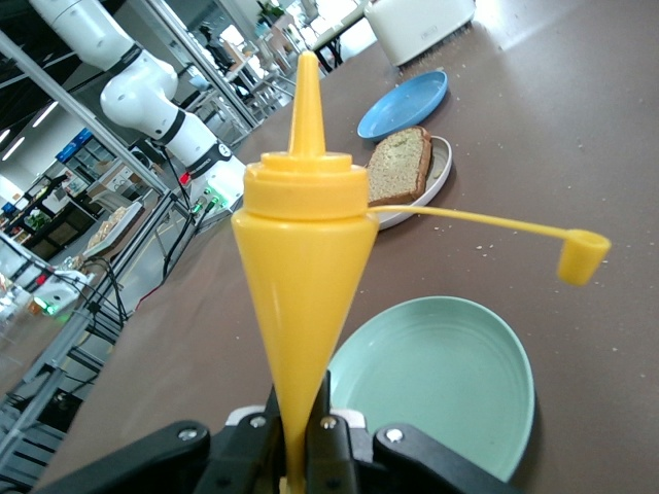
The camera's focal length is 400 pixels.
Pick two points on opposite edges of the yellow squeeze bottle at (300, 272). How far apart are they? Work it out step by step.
Actual size ~ 3.6 cm
Endpoints: (248, 284), (367, 259)
Apparent size = sqrt((367 - 248)**2 + (284 - 259)**2) = 122 px
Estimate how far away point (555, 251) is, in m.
0.363
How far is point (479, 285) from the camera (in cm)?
39.0
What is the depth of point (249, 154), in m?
1.386
